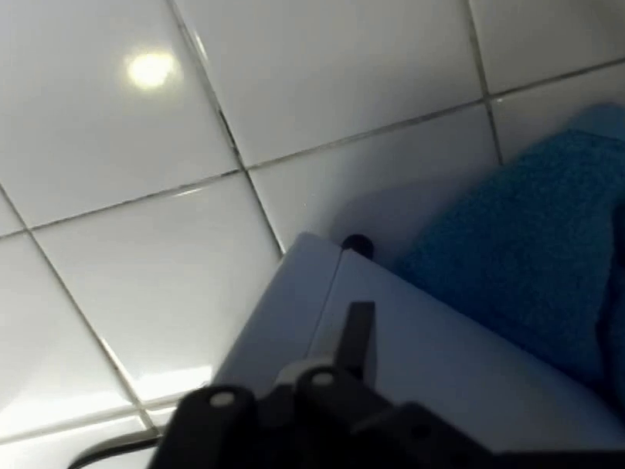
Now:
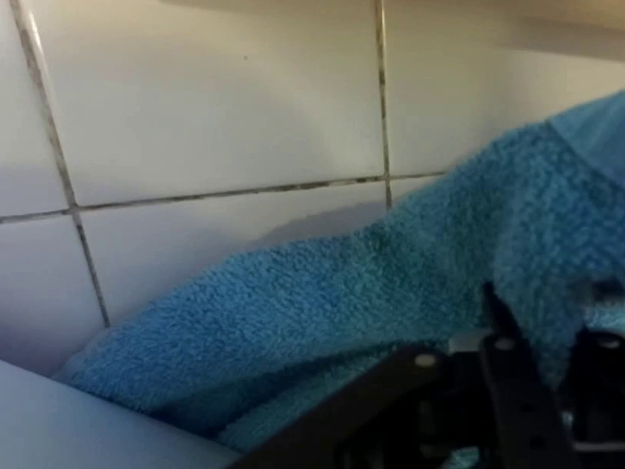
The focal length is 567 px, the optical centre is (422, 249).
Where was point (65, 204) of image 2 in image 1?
[480, 94]
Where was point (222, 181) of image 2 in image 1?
[604, 52]
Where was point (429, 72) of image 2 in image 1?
out of view
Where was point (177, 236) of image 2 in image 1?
[565, 110]
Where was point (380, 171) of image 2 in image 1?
out of view
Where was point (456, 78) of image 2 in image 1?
out of view
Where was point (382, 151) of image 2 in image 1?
out of view
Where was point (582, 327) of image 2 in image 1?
on the gripper
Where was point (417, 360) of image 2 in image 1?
on the gripper
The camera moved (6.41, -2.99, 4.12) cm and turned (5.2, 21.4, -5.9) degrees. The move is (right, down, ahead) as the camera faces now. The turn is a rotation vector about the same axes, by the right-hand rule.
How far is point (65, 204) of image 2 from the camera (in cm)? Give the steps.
Match in image 1: (480, 94)
Lens distortion: small
With the camera's turn undone = (480, 94) rotated by (-5.2, -21.4, 5.9) degrees = (279, 141)
Shift in x = 279 - 65 = 214 px
Pixels from centre = 279 - 422 = -143 px
Depth = (focal length * move right - pixels from centre * move ahead) / shift = (567 * 6.41 - (-143) * 4.12) / 214 = (3634.47 - (-589.16)) / 214 = 4223.63 / 214 = 19.7 cm
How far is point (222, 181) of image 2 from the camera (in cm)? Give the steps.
Match in image 1: (604, 52)
Lens distortion: small
With the camera's turn undone = (604, 52) rotated by (-5.2, -21.4, 5.9) degrees = (400, 124)
Shift in x = 400 - 222 = 178 px
Pixels from centre = 400 - 422 = -22 px
Depth = (focal length * move right - pixels from centre * move ahead) / shift = (567 * 6.41 - (-22) * 4.12) / 178 = (3634.47 - (-90.64)) / 178 = 3725.11 / 178 = 20.9 cm
